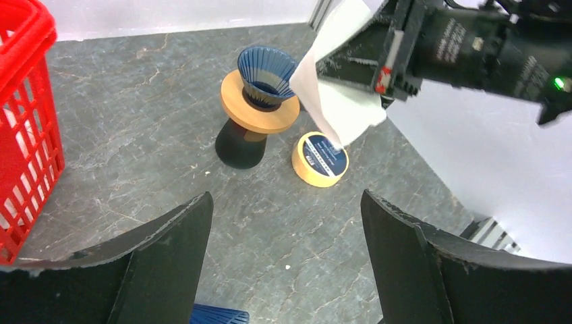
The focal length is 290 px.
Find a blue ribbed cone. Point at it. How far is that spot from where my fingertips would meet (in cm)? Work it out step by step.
Where the fingertips would meet: pixel (287, 199), depth ≈ 14.9 cm
Blue ribbed cone: pixel (267, 65), depth ≈ 42.5 cm
Ahead = object depth − fingertip depth = 42.5 − 14.9 = 27.6 cm
Right of the fingertips ≈ -3.2 cm
Down from the fingertips ≈ -16.0 cm
Total distance = √(ahead² + right² + down²) = √(27.6² + (-3.2)² + (-16.0)²) = 32.1 cm
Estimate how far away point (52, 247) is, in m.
0.363
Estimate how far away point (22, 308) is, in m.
0.047
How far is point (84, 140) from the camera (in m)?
0.448
